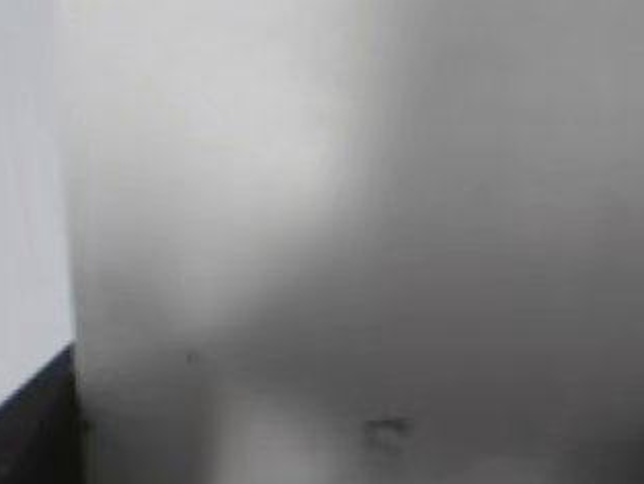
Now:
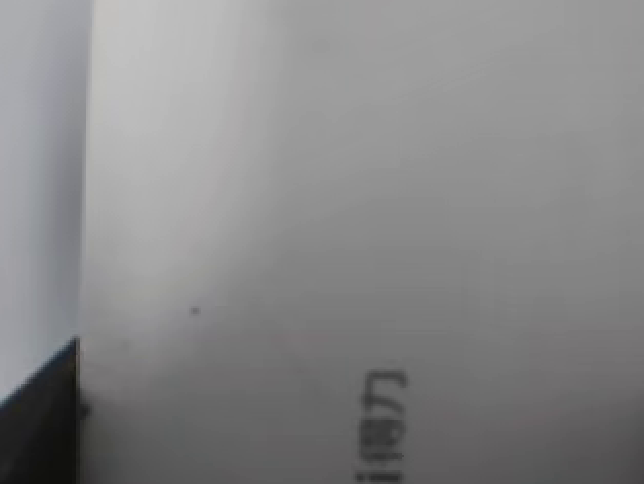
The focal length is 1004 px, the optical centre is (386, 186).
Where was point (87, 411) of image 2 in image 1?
on the gripper
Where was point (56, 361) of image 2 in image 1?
on the gripper
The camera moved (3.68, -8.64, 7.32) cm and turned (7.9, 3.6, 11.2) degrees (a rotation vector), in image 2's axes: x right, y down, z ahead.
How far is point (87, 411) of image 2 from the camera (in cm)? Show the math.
Match in image 1: it moves with the camera, so can't triangulate
Depth by eye ~ 10.0 cm
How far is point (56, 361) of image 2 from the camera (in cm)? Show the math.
Match in image 1: it moves with the camera, so can't triangulate
Depth by eye ~ 10.7 cm
